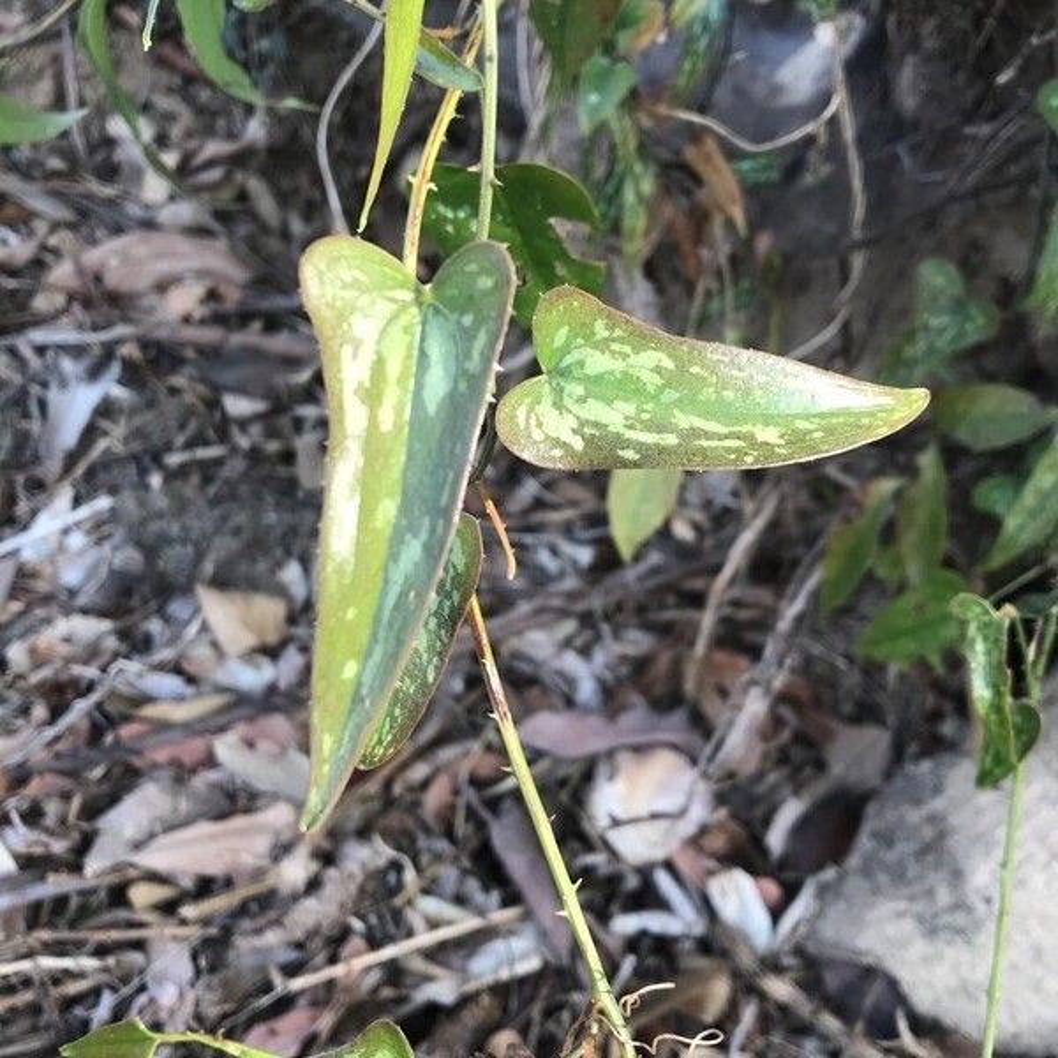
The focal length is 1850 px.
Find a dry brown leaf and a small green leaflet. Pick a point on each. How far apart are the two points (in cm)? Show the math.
Dry brown leaf: at (149, 263), depth ~ 56.8 cm
Small green leaflet: at (392, 469), depth ~ 28.9 cm
Gap in the image plane ~ 11.9 cm
Depth gap = 56.8 - 28.9 = 27.9 cm
Straight-line distance = sqrt(gap in the image plane**2 + depth gap**2) = sqrt(11.9**2 + 27.9**2) = 30.3 cm
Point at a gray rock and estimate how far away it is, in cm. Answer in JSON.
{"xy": [954, 894], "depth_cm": 50.0}
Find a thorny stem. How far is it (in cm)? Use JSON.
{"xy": [545, 833], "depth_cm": 35.4}
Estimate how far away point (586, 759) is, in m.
0.530
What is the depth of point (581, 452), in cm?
32.3
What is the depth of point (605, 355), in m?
0.326
